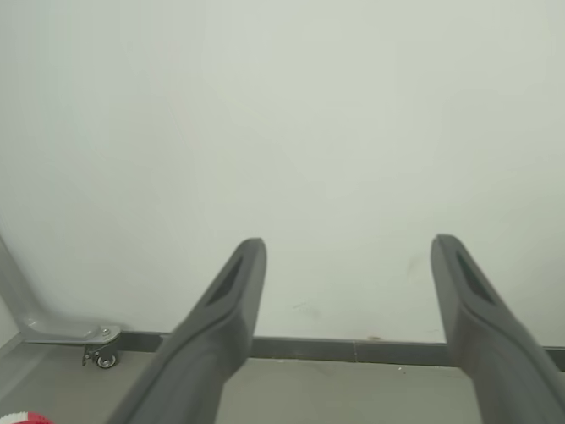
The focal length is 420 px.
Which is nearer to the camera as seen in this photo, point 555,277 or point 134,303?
point 555,277

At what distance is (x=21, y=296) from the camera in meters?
0.837

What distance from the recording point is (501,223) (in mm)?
510

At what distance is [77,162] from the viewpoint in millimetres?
681

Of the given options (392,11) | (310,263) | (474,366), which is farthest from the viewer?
(310,263)

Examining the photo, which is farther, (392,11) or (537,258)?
(537,258)

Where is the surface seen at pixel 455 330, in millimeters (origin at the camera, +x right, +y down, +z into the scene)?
(37, 25, 85)

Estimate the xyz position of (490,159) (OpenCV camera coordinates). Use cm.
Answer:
(24.8, -6.4, 48.0)

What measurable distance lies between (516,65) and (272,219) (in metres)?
0.364

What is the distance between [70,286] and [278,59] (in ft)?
1.982

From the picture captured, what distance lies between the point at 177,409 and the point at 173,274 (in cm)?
68.6

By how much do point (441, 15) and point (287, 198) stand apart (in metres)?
0.294

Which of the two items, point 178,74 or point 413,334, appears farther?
point 413,334

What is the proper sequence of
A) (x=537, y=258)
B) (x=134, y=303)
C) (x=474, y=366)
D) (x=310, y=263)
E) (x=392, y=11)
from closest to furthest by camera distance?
(x=474, y=366), (x=392, y=11), (x=537, y=258), (x=310, y=263), (x=134, y=303)

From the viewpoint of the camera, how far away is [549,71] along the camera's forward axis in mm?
418

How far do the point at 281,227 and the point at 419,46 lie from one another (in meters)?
0.304

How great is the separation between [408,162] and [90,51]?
445 millimetres

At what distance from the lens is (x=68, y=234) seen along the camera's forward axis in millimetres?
761

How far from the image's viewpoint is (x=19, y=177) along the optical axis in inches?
28.89

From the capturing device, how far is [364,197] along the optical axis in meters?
0.554

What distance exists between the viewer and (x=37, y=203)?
2.453 ft

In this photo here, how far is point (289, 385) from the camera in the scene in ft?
2.231

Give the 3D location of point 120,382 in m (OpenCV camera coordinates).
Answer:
(-0.295, 0.311, 0.775)
